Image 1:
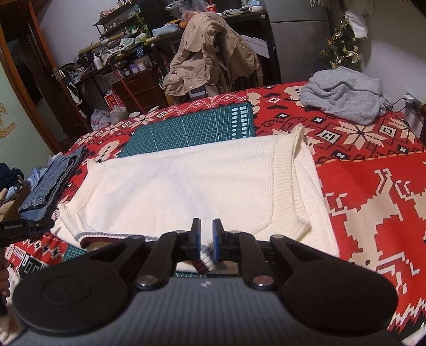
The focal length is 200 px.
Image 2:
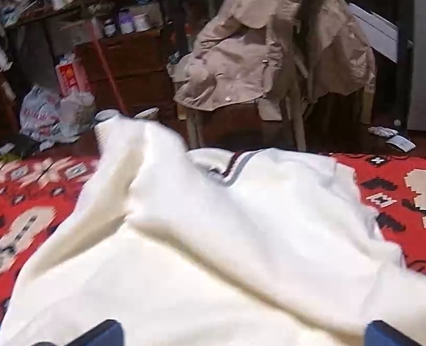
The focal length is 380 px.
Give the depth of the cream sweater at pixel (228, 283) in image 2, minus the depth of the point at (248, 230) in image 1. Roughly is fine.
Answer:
121mm
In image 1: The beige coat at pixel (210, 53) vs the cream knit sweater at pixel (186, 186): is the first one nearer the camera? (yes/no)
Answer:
No
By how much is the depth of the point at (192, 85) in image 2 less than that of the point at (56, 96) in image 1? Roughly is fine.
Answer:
966mm
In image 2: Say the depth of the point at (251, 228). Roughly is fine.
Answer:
314mm
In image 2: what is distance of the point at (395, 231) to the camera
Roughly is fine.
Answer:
339mm
